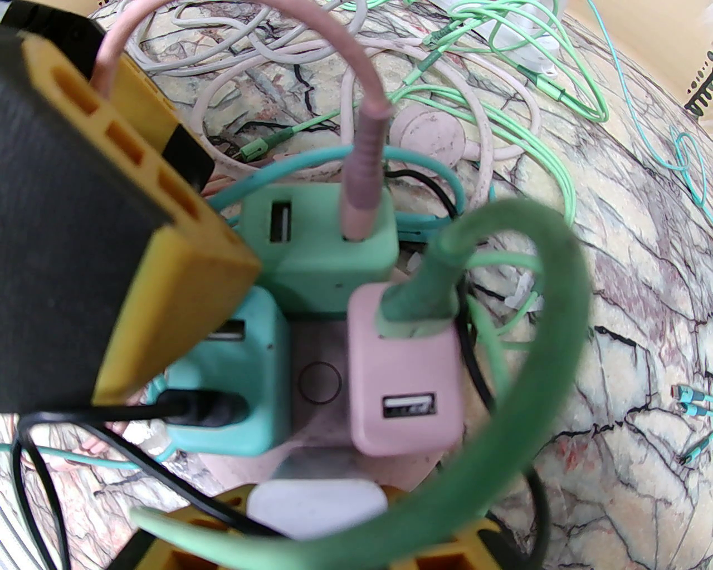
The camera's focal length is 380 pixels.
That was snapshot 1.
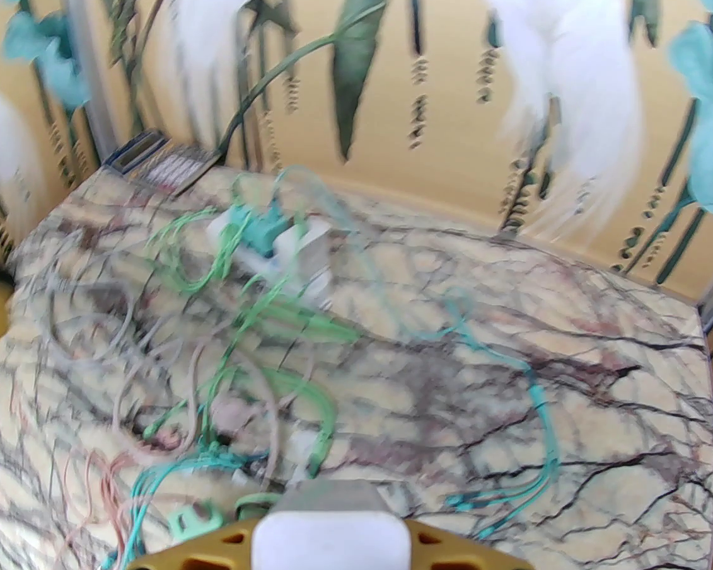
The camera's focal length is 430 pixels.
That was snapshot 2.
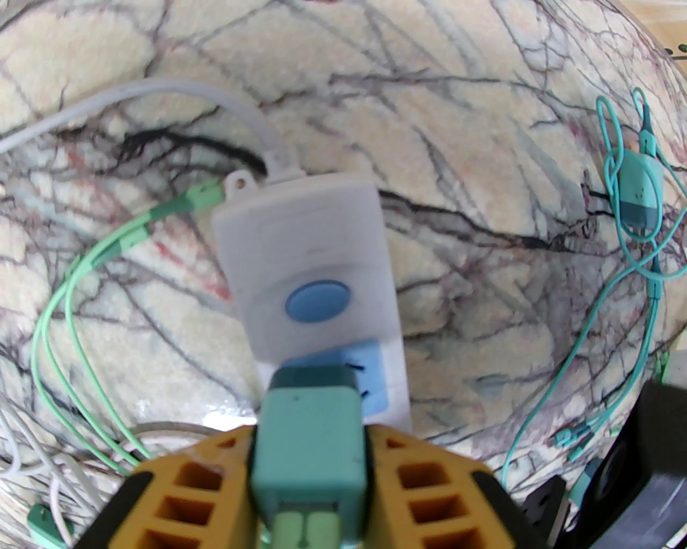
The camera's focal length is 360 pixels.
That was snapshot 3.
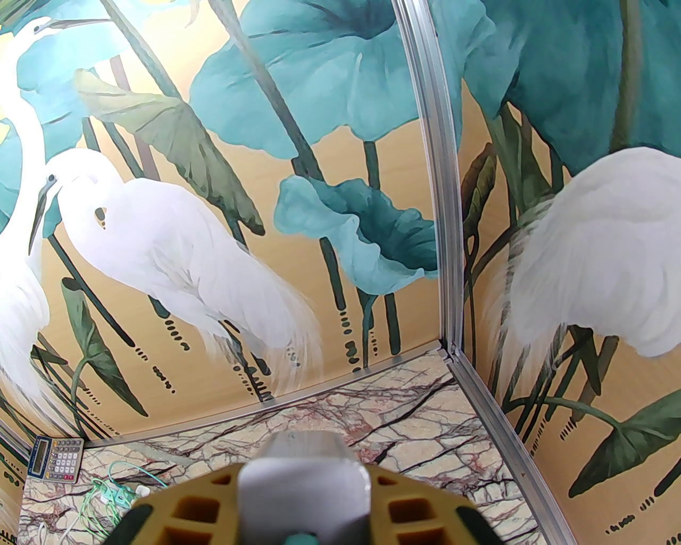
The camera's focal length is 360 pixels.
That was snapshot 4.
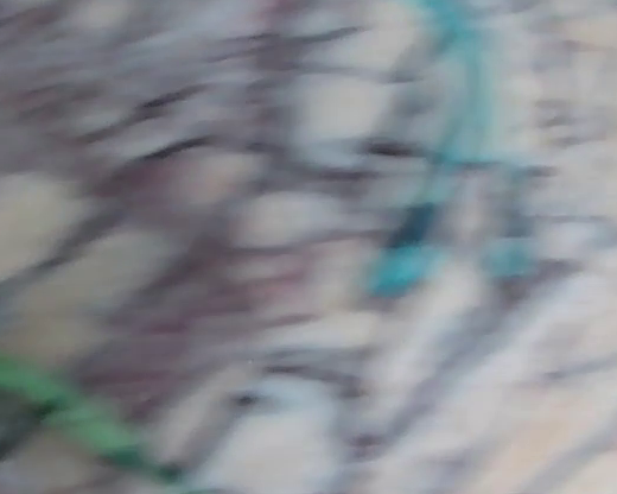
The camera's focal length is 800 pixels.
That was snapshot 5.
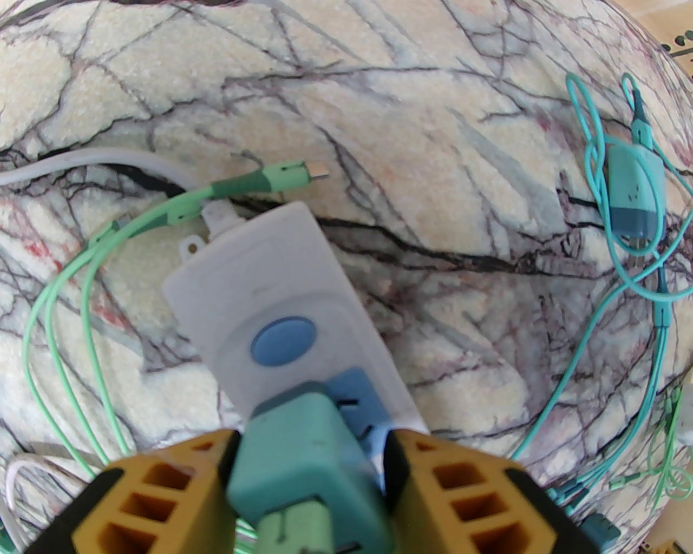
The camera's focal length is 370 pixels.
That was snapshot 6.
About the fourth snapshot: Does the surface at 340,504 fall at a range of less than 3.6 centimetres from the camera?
No

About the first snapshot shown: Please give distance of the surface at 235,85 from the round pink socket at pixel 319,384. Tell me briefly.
I'd say 20.4 centimetres.

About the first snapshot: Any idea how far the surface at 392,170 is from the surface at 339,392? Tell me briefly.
It comes to 12.1 centimetres.

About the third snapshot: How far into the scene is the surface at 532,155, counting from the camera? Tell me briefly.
That's 15.5 centimetres.

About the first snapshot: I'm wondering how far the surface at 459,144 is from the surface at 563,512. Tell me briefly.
I get 19.0 centimetres.

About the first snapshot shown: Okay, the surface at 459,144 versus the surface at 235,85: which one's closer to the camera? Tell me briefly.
Pretty sure it's the surface at 459,144.

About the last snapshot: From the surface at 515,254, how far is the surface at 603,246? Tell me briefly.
6.7 centimetres

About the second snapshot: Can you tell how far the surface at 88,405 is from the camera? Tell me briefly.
About 37.4 centimetres from the camera.

